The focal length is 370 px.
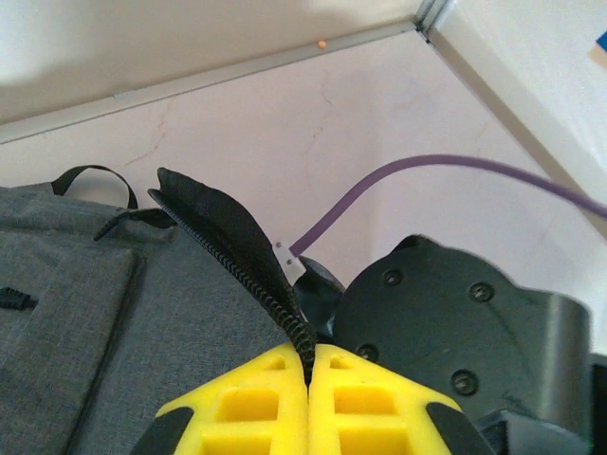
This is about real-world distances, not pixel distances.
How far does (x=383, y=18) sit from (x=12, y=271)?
2.019ft

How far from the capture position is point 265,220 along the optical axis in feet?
1.32

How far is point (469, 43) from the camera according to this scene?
0.63 meters

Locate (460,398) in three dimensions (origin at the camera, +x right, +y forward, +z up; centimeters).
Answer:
(4.0, 9.4, -4.4)

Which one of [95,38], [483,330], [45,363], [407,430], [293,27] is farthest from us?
[293,27]

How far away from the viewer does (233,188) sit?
0.41m

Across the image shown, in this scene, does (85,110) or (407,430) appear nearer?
(407,430)

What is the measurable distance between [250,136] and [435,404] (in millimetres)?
416

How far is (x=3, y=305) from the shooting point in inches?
10.63

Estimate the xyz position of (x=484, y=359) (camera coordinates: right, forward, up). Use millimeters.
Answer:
(47, 97, -35)

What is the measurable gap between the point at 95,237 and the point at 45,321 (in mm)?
76

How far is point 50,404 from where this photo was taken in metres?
0.25

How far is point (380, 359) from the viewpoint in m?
0.11

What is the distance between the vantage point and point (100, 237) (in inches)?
12.44

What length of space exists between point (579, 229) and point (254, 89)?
490 mm

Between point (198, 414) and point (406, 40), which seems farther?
point (406, 40)

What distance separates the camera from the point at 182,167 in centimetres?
40.5
